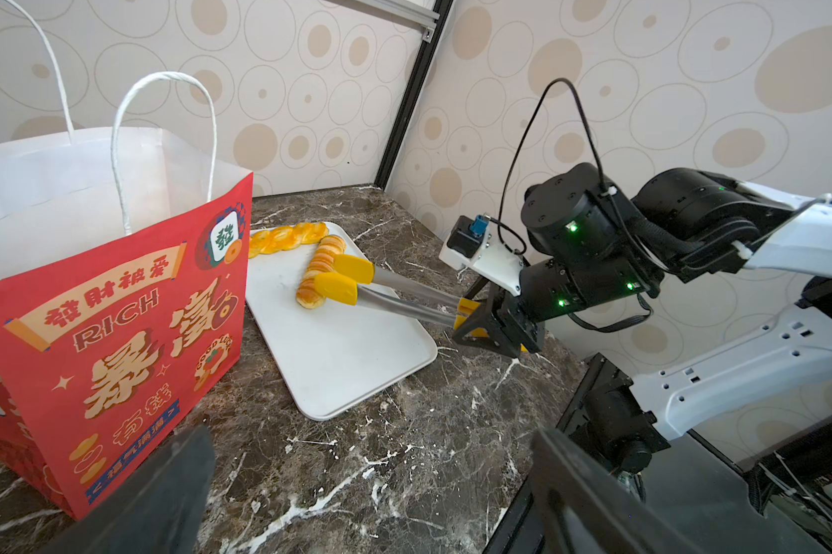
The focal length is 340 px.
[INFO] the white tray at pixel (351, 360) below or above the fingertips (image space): above
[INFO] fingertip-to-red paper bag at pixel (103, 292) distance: 21.2 centimetres
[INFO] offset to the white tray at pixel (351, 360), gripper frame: left 3.0 centimetres; down 28.8 centimetres; forward 33.6 centimetres
